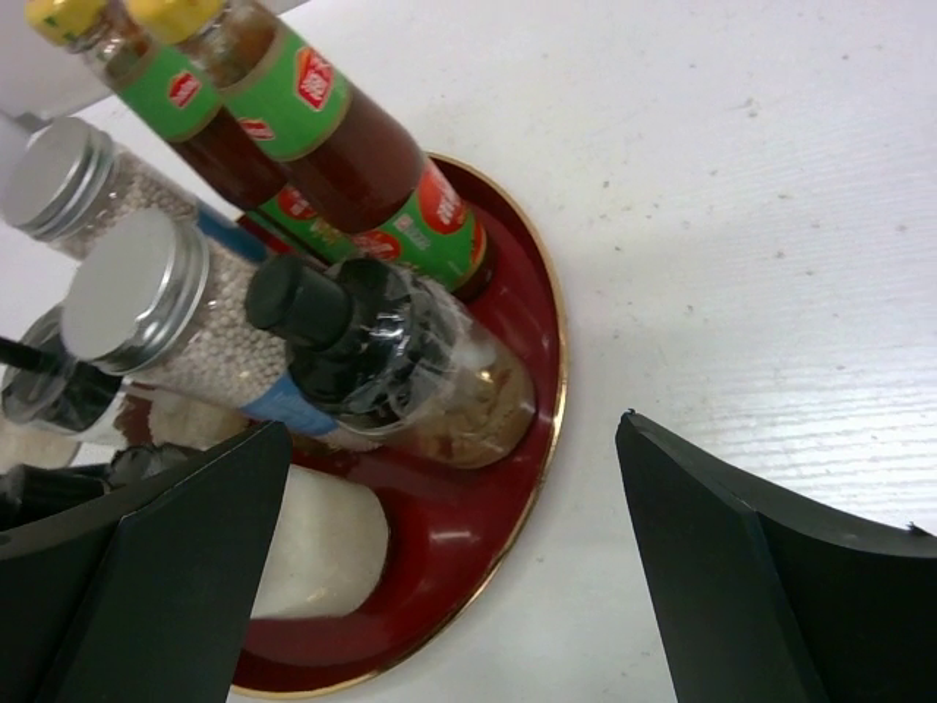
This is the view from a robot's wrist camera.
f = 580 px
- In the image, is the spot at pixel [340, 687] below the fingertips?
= yes
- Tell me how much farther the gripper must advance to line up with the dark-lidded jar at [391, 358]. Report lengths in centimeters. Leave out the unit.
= 3.7
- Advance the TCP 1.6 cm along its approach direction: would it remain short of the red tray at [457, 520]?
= yes
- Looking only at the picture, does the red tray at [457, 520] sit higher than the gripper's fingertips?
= no
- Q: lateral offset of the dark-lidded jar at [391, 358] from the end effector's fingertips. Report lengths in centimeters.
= 2.0 left
